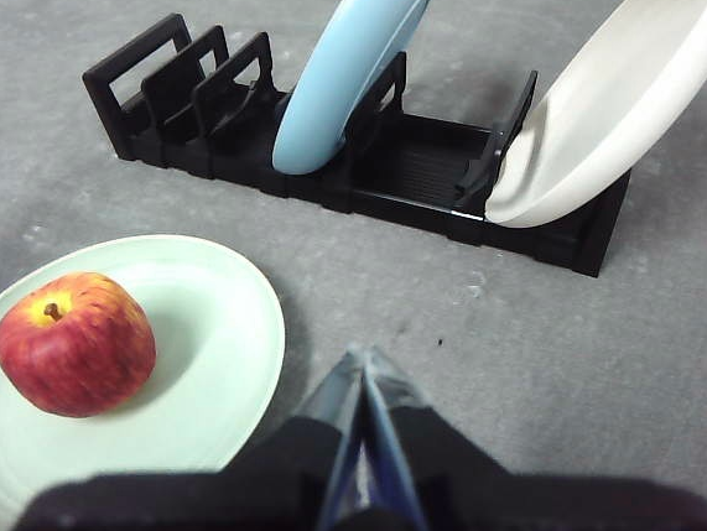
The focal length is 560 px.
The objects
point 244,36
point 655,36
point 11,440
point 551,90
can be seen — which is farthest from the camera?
point 244,36

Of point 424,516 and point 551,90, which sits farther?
point 551,90

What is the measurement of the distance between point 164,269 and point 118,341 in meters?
0.099

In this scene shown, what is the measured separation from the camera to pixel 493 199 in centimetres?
37.9

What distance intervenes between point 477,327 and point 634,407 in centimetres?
9.3

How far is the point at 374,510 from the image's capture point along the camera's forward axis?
0.288 feet

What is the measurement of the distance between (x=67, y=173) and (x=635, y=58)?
0.442m

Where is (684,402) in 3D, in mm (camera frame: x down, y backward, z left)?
(73, -294, -175)

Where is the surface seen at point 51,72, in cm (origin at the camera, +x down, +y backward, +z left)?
(-20.8, -60.6, 32.4)

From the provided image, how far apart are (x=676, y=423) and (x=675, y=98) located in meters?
0.163

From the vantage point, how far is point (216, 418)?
30.7 cm

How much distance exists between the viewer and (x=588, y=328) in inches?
13.03

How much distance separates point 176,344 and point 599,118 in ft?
0.994

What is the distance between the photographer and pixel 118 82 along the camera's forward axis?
579mm

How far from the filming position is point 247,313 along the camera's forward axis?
0.346m

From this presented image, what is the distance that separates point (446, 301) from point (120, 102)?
39.5cm

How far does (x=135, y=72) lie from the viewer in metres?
0.590

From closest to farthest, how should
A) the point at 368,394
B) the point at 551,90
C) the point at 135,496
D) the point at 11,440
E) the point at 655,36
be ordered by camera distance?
the point at 135,496
the point at 368,394
the point at 11,440
the point at 655,36
the point at 551,90

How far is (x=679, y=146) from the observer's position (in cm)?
43.7

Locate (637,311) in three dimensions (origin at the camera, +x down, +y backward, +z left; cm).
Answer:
(2.8, -33.6, -17.1)

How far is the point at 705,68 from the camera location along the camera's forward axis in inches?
9.49

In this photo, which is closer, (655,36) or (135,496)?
(135,496)

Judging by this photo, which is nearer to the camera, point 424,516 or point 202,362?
point 424,516
